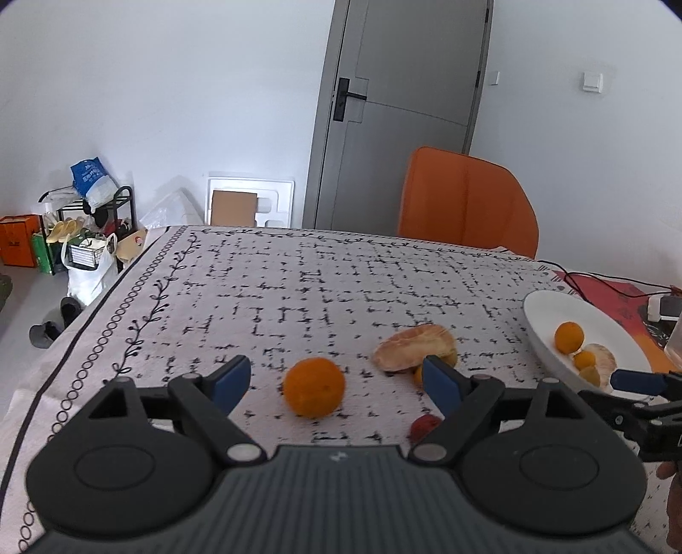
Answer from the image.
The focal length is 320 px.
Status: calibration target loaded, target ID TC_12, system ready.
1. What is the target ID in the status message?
TC_12
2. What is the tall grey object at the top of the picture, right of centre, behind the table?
A door
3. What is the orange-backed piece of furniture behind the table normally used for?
It is used for sitting on.
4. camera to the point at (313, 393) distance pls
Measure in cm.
Approximately 19.0 centimetres.
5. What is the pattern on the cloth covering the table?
Small dark marks on white, with a decorative border
